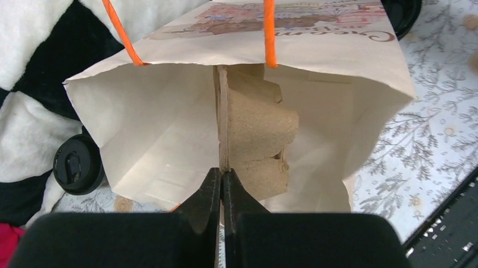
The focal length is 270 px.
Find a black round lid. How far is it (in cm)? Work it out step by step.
Pixel: (78, 164)
Edge pixels: (70, 138), (83, 194)
Size in pixels = √((83 − 70)² + (194 − 138)²) = 57 px
True size ≈ 8.2 cm
Depth = focal length × true size / size in pixels = 270 × 8.2 / 57 = 38.8 cm
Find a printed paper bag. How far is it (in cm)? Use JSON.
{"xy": [173, 118], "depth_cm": 27.1}
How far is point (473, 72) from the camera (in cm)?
32.9
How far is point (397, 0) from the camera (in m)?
0.339
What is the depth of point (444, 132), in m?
0.329
